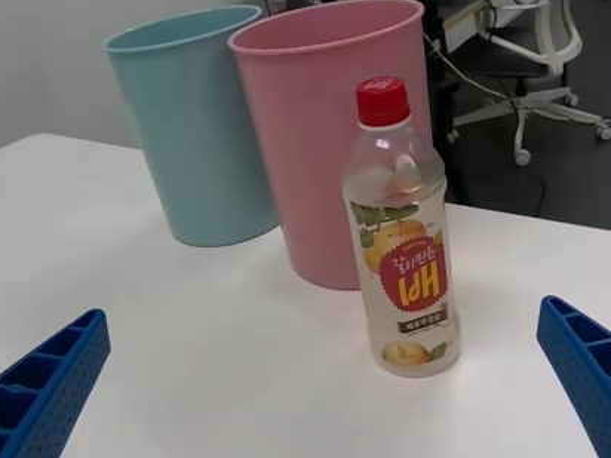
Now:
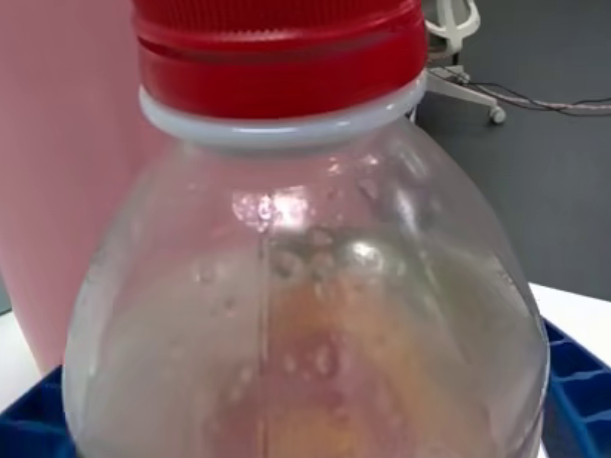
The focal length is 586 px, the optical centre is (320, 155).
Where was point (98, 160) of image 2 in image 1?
[327, 144]
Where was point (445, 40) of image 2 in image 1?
[546, 66]
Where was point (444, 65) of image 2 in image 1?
[550, 88]
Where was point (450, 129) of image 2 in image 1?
[557, 147]
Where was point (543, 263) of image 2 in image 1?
out of view
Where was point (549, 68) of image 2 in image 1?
out of view
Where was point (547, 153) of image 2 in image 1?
out of view
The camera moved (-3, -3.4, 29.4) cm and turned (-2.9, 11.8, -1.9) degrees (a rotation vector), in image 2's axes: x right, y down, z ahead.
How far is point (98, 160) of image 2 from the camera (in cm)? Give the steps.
In image 1: (327, 144)
Lens distortion: small
With the camera's turn undone = (327, 144) rotated by (2.9, -11.8, 1.9) degrees = (206, 112)
Disparity in x = 206 - 98 = 108 px
Pixels from centre = 206 - 320 = -114 px
Depth = (focal length * move right - pixels from centre * move ahead) / disparity = (586 * (-3) - (-114) * 29.4) / 108 = (-1758 - (-3351.6)) / 108 = 1593.6 / 108 = 14.8 cm
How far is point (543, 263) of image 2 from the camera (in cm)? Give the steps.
In image 1: out of view, so can't triangulate
Depth by eye ~ 155.9 cm
